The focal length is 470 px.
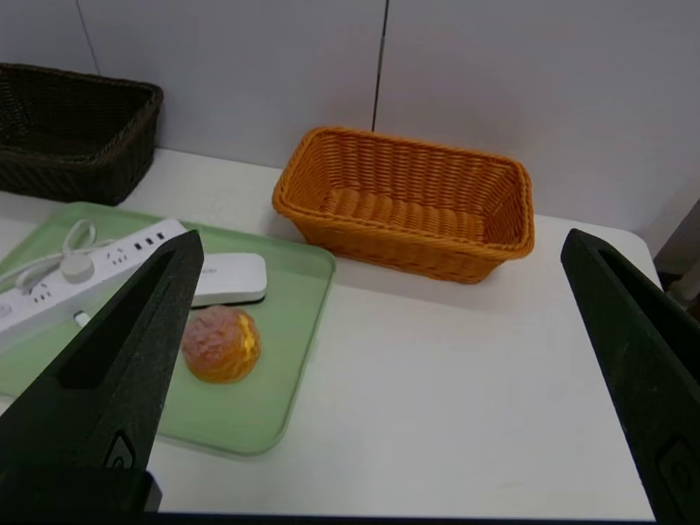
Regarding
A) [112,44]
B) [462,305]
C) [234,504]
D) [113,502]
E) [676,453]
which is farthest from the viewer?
[112,44]

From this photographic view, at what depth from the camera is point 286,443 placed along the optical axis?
0.419m

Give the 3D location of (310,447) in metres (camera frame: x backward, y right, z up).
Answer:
(-0.419, -0.035, -0.165)

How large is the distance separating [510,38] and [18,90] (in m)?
0.693

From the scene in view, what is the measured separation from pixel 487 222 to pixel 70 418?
61.1cm

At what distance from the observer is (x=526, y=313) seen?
0.543m

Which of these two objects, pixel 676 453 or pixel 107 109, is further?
pixel 107 109

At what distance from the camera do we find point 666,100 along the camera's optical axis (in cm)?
54.3

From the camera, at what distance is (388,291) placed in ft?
1.812

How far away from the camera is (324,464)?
409 mm

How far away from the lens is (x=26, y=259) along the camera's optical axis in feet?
1.791

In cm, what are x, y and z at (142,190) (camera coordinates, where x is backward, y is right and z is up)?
(-65.3, -29.0, 10.0)

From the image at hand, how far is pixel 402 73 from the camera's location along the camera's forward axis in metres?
0.583

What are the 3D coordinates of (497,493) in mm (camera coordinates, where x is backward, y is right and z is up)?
(-402, 125, -196)

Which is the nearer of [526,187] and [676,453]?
[676,453]

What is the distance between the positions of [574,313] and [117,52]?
682 mm

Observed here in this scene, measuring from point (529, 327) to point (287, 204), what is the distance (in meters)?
0.302

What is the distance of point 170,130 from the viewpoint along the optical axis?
71.6 centimetres

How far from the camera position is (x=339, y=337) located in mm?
503

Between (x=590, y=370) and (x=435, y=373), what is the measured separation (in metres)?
0.164

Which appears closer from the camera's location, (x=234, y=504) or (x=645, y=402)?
(x=645, y=402)

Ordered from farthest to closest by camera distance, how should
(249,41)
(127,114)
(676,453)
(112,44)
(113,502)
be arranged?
(127,114)
(112,44)
(249,41)
(676,453)
(113,502)

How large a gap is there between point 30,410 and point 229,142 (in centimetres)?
68.8
